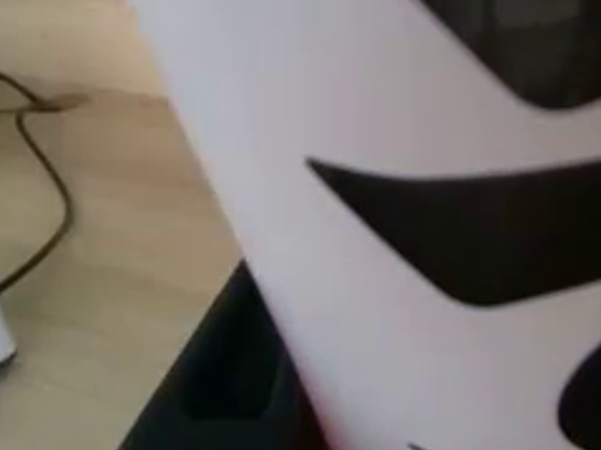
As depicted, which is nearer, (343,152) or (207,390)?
(343,152)

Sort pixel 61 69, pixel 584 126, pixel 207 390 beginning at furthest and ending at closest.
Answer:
pixel 61 69, pixel 207 390, pixel 584 126

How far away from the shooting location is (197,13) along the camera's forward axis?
49mm

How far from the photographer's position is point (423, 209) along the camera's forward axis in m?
0.049

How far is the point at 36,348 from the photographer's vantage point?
460mm

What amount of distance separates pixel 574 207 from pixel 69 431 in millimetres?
384

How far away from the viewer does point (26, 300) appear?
50.4 centimetres

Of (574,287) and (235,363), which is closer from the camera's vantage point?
(574,287)

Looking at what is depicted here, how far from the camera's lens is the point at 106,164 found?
0.653m

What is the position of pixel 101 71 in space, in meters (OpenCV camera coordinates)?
(-0.171, -0.139, 0.800)

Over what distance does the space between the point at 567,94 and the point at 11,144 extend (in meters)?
0.712

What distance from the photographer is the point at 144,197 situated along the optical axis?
59.5 centimetres

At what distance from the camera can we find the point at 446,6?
40 mm

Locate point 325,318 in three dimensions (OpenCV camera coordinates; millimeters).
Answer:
(2, 7, 63)

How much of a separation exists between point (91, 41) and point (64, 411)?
45.7 cm

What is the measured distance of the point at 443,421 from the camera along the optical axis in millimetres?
64

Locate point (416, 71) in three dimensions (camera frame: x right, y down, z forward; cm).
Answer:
(0.6, -0.8, 4.3)

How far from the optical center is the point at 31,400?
42.3cm

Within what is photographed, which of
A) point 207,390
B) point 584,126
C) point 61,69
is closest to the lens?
point 584,126

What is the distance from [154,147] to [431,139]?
63.7 centimetres

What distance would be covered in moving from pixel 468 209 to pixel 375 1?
0.045 ft

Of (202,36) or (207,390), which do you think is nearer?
(202,36)
